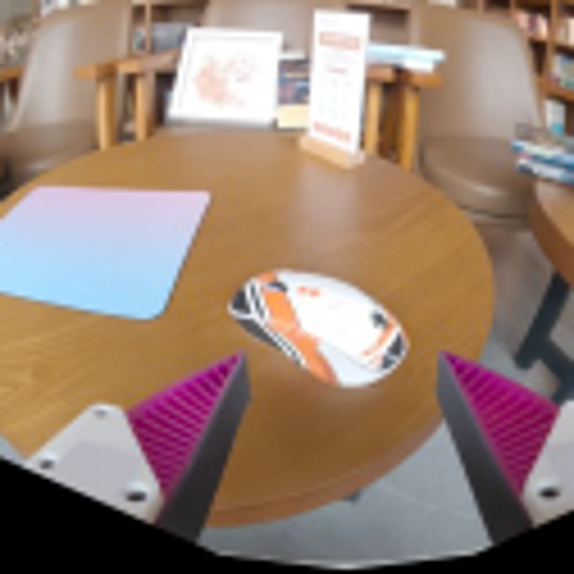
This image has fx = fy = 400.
The camera is separated from the spot at pixel (x=189, y=462) by 9cm.
Looking through the camera, the spot at pixel (x=143, y=179) is about 49cm away.
The camera sees the spot at pixel (x=366, y=444) at a depth of 22cm.
distance from the spot at pixel (x=189, y=462) to the spot at pixel (x=366, y=444) is roughly 15cm
